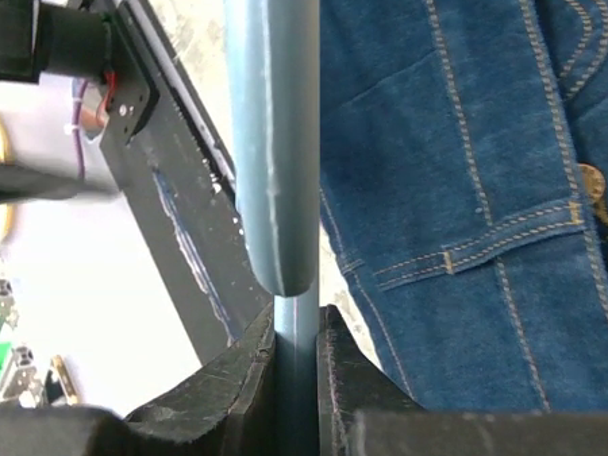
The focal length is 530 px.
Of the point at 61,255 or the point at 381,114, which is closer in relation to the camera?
the point at 381,114

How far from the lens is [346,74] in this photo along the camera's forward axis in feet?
0.840

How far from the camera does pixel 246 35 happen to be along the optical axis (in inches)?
3.03

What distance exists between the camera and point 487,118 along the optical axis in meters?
0.214

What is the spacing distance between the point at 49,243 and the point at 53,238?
1.9 centimetres

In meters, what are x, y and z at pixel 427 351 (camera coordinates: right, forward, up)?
(0.055, 0.234, -0.055)

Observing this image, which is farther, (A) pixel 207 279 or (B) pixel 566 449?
(A) pixel 207 279

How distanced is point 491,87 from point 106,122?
1.426ft

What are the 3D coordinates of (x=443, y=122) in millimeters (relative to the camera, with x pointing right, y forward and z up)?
(60, 228, 45)

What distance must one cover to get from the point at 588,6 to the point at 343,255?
17.7 cm

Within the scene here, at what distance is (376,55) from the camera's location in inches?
9.56

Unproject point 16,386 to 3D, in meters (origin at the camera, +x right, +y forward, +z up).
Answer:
(-0.429, 0.791, -0.238)

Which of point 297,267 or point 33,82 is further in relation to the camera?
point 33,82

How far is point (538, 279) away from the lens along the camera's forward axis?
19.3 centimetres

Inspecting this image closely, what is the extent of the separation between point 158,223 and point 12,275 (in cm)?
44.3

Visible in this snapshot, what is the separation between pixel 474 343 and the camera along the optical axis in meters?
0.217

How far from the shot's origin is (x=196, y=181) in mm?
446

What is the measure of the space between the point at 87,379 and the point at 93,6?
1.360 feet

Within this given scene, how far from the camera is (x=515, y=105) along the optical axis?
207mm

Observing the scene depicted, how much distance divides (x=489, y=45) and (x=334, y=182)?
0.314 ft

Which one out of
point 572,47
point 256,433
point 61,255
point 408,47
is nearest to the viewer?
point 256,433

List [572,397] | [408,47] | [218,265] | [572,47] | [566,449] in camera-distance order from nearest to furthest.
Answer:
[566,449]
[572,397]
[572,47]
[408,47]
[218,265]

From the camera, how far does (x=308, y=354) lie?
0.111m
